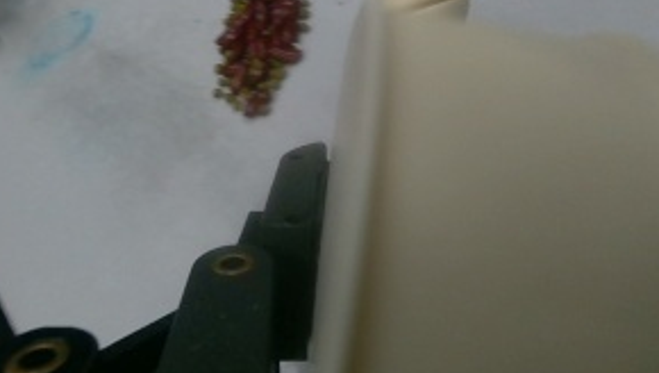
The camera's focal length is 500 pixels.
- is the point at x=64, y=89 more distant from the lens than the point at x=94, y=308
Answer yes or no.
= yes
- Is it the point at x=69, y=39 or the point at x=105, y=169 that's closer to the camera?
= point at x=105, y=169
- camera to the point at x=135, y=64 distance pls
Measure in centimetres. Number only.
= 27.0
